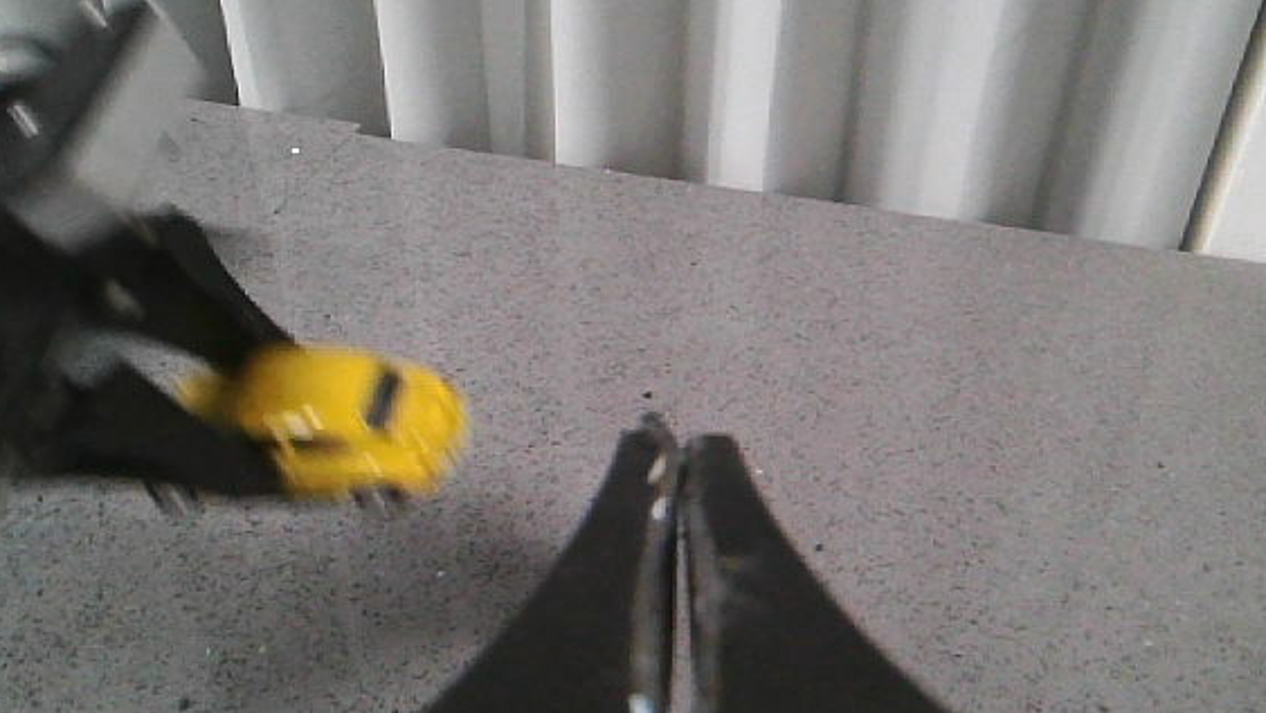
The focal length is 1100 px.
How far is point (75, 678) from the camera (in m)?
0.419
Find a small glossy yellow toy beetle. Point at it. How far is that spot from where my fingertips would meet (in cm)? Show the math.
Where the fingertips would meet: at (687, 507), depth ≈ 11.7 cm
Small glossy yellow toy beetle: at (360, 423), depth ≈ 34.7 cm
Ahead = object depth - fingertip depth = 34.7 - 11.7 = 23.0 cm
Right of the fingertips ≈ -10.1 cm
Down from the fingertips ≈ 3.6 cm
Total distance = √(ahead² + right² + down²) = √(23.0² + (-10.1)² + 3.6²) = 25.4 cm
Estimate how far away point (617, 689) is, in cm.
6.9
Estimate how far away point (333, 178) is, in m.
0.722
